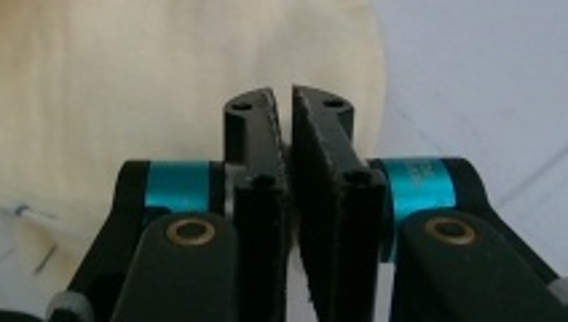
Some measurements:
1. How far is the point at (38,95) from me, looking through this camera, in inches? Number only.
5.6
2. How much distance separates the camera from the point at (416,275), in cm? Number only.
6.9
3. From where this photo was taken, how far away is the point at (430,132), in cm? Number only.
15.4
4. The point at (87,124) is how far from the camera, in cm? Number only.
13.8
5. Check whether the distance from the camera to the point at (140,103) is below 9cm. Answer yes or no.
No
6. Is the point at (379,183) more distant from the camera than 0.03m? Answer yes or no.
Yes
